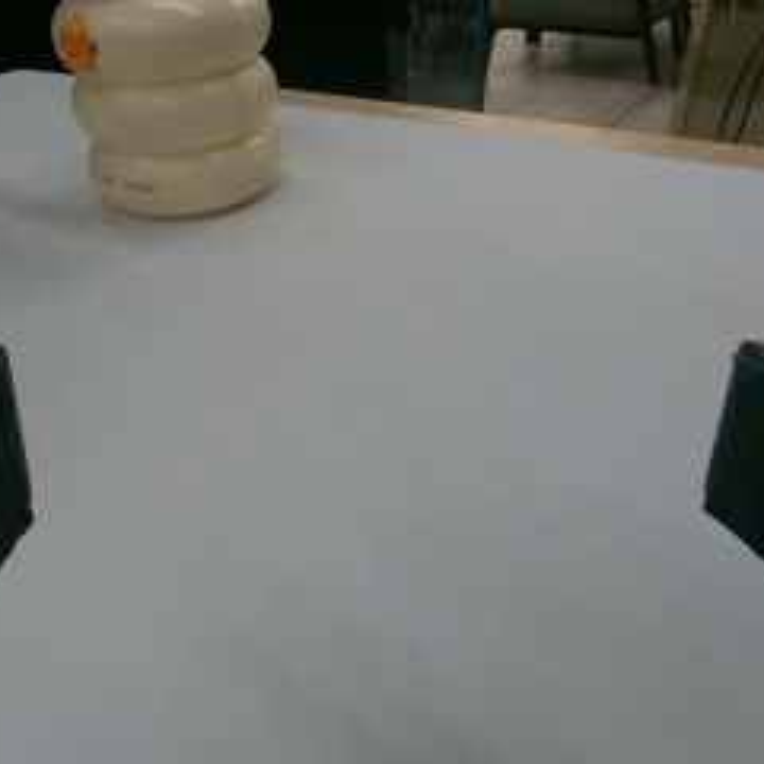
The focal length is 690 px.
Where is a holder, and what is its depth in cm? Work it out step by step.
Position in the image: (170, 109)
Edges: (74, 108), (272, 108)
Span in the image = 272 − 74 = 198 px
Actual span ≈ 9.4 cm
Depth = focal length × actual span / span in the image = 690 × 9.4 / 198 = 32.8 cm
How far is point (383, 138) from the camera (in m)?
0.437
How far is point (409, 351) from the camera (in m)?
0.246
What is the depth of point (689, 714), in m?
0.137
